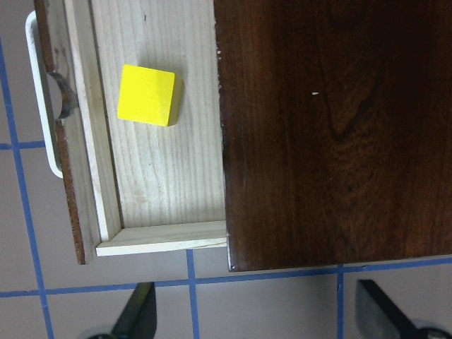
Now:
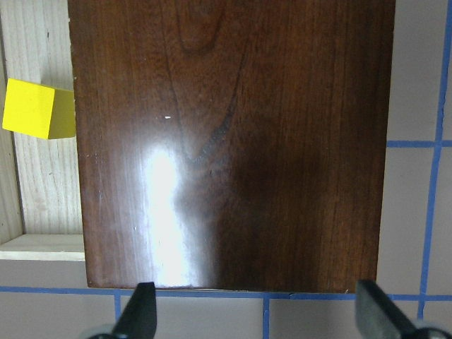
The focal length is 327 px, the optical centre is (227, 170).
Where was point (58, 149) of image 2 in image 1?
[159, 138]
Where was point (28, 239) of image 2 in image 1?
[132, 232]
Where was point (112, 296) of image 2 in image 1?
[187, 286]
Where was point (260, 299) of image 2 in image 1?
[335, 274]
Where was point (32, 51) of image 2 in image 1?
[127, 36]
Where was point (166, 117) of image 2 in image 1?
[313, 93]
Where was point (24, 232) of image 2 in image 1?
[123, 227]
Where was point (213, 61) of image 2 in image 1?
[361, 34]
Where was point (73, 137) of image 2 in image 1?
[175, 124]
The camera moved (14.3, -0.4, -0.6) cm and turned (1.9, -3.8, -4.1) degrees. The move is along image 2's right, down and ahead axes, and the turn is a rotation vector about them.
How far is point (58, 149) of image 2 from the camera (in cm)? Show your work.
Same point in image 1: (159, 138)
Lens distortion: small
With the camera's turn undone = (159, 138) rotated by (-1.9, 3.8, 4.1) degrees = (184, 145)
Parallax in x = 184 − 58 = 126 px
Pixels from centre = 184 − 227 = -43 px
Depth = (focal length × move right − pixels from centre × move ahead) / parallax = (327 × 14.3 − (-43) × (-0.6)) / 126 = (4676.1 − 25.8) / 126 = 4650.3 / 126 = 36.9 cm
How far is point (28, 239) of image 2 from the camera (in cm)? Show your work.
Same point in image 1: (132, 232)
Lens distortion: small
With the camera's turn undone = (132, 232) rotated by (-1.9, 3.8, 4.1) degrees = (150, 236)
Parallax in x = 150 − 28 = 122 px
Pixels from centre = 150 − 227 = -77 px
Depth = (focal length × move right − pixels from centre × move ahead) / parallax = (327 × 14.3 − (-77) × (-0.6)) / 122 = (4676.1 − 46.2) / 122 = 4629.9 / 122 = 37.9 cm
